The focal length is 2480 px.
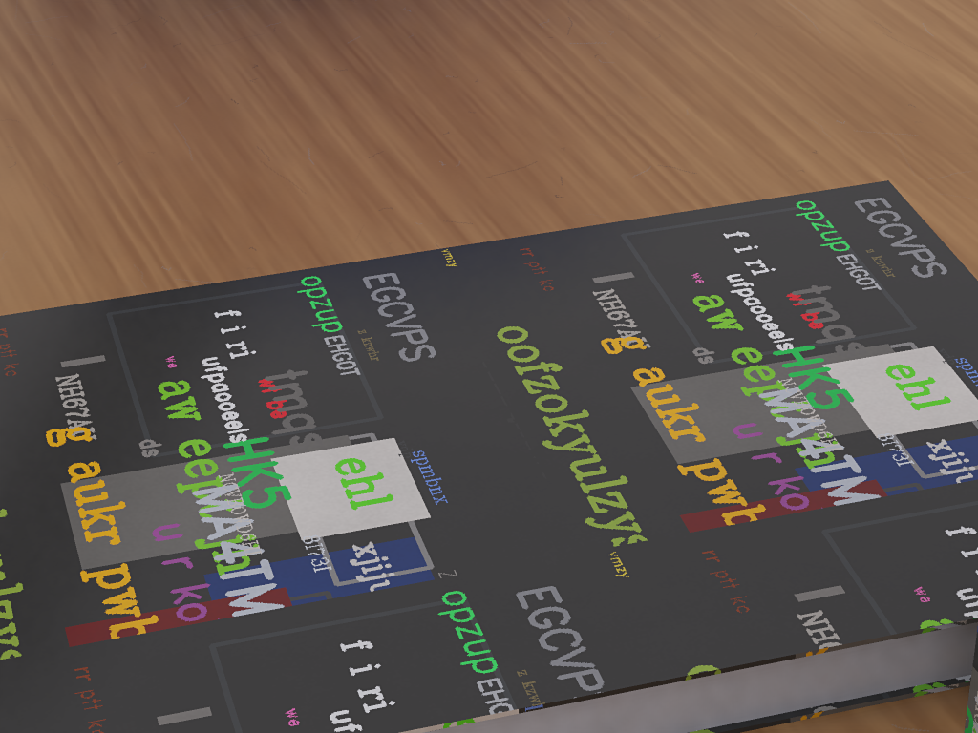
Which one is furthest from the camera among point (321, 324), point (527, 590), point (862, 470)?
point (321, 324)

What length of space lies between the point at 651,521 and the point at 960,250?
0.470ft

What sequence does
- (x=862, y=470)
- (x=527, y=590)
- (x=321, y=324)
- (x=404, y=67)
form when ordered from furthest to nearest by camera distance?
(x=404, y=67) → (x=321, y=324) → (x=862, y=470) → (x=527, y=590)

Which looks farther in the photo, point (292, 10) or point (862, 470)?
point (292, 10)

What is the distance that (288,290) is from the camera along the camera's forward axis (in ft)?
1.672

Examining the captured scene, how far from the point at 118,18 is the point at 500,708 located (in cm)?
31.2

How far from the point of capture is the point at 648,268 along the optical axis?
0.516m

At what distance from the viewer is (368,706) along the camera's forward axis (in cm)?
40.0

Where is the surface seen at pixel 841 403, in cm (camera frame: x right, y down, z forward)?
(6.8, 0.7, 47.3)

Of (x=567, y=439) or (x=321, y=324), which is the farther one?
(x=321, y=324)

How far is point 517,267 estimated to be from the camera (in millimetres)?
517

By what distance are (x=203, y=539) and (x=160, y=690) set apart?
4.1 cm

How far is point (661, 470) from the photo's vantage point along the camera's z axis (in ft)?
1.494

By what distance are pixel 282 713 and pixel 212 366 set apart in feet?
0.346

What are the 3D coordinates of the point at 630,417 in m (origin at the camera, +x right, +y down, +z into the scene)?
(0.027, 0.010, 0.470)

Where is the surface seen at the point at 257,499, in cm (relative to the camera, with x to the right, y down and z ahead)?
(-4.2, 2.4, 44.8)

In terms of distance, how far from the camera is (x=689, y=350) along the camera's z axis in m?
0.489

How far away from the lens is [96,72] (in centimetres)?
62.9

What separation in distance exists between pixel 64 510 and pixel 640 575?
0.344 feet

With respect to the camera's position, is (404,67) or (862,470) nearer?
(862,470)

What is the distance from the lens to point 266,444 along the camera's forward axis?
0.463 m

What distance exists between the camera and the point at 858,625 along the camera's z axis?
0.417m
